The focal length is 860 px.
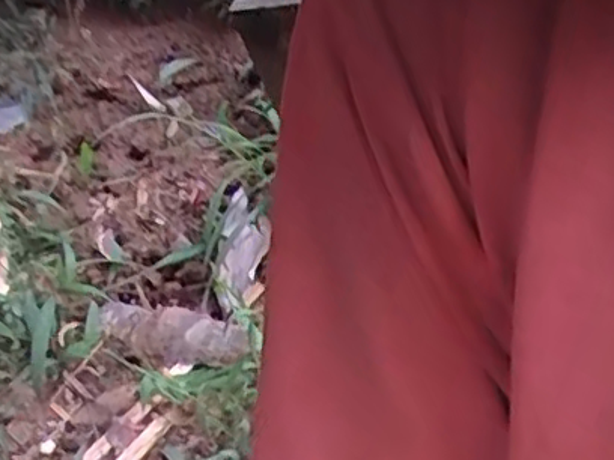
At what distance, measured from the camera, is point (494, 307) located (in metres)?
0.275

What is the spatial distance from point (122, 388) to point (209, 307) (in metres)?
0.169

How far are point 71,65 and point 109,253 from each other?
0.757m

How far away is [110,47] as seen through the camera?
2.015 meters

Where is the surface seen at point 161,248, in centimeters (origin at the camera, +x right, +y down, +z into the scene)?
(-24.0, 3.1, 142.5)

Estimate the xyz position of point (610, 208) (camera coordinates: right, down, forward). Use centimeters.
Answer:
(8.1, -0.6, 22.9)

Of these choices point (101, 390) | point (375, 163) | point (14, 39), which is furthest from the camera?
point (14, 39)

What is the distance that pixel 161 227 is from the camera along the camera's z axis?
1.465m

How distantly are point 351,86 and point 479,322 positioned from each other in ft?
0.287

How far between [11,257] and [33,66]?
2.483ft

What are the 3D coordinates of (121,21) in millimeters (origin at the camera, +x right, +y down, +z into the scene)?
(-439, -492, 2036)

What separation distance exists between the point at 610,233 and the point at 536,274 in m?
0.023

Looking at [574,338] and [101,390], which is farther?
[101,390]

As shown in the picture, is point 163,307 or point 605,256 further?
point 163,307

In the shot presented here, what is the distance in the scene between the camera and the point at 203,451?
1.024 m

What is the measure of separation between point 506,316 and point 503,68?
8.2 centimetres

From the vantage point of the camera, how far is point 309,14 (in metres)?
0.295

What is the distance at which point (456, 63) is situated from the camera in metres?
0.245

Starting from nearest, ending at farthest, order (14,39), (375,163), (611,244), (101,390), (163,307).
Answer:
1. (611,244)
2. (375,163)
3. (101,390)
4. (163,307)
5. (14,39)

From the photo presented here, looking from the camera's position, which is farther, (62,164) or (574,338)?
(62,164)

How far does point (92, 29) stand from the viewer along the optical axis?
206.6 cm

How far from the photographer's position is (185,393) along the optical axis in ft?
3.657

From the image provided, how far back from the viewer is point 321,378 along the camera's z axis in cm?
31.4
